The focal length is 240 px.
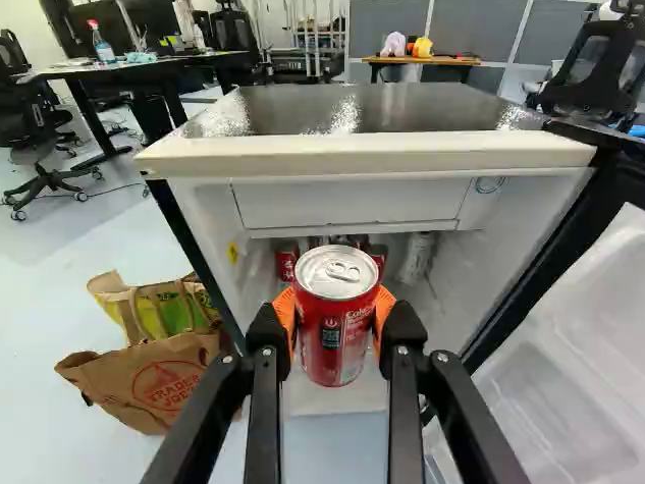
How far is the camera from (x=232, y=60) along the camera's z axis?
1.95 metres

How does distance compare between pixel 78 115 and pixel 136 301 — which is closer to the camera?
pixel 136 301

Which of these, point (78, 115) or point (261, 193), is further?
point (78, 115)

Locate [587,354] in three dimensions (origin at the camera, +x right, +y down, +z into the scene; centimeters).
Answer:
(26.3, 11.1, 21.8)

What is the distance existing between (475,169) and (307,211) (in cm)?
20.8

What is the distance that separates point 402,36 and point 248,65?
4.789ft

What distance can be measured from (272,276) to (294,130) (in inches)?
14.60

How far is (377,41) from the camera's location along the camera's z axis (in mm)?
2643

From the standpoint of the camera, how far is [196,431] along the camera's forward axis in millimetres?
89

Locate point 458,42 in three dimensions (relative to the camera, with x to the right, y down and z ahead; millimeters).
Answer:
(1331, -1958, 2377)

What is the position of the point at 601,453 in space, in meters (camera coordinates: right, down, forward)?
(0.274, 0.208, 0.201)

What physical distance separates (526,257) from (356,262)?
276mm

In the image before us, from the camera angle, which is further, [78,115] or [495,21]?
[78,115]

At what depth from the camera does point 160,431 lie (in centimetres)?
70.0

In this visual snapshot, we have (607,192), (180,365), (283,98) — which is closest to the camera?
(607,192)

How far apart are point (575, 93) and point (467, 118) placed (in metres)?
1.68

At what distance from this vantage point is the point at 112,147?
2560mm

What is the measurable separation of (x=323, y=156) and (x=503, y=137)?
0.606ft

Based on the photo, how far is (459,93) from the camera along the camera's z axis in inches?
16.96

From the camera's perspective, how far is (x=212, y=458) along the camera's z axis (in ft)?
0.32

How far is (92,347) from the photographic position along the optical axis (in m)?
0.94

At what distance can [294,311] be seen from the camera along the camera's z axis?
0.541ft

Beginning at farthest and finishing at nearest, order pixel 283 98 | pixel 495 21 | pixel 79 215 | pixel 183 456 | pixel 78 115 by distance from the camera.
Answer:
pixel 78 115 > pixel 495 21 > pixel 79 215 > pixel 283 98 > pixel 183 456
